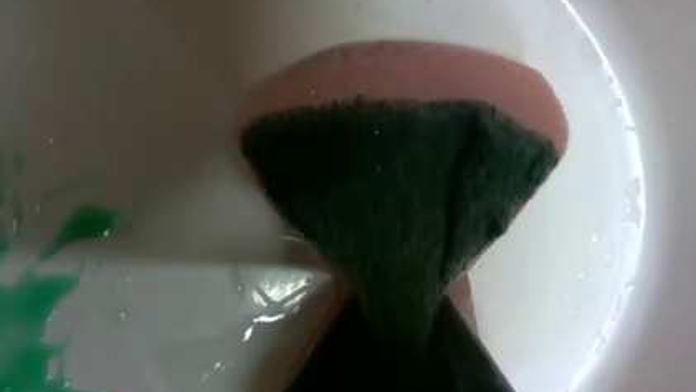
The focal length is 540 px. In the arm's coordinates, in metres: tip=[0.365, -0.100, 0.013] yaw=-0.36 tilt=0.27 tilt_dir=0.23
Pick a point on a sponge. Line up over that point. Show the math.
Sponge: at (397, 196)
Going straight down, the gripper lands at: (379, 278)
Offset right in the picture: about -0.002 m
Offset up in the picture: about 0.028 m
Picture right, in the arm's axes = (cos(yaw), sin(yaw)) = (cos(-0.36), sin(-0.36)) = (0.936, -0.352)
Picture up, in the arm's axes = (-sin(yaw), cos(yaw)) = (0.352, 0.936)
Move = offset right * picture right + offset up * picture up = -0.002 * (0.936, -0.352) + 0.028 * (0.352, 0.936) = (0.008, 0.027) m
New position = tip + move = (0.365, -0.100) + (0.008, 0.027) = (0.373, -0.073) m
Length of the move = sqrt(0.008^2 + 0.027^2) = 0.028 m
Lined up to begin with (within 0.02 m)? 0.028 >= 0.02, so no
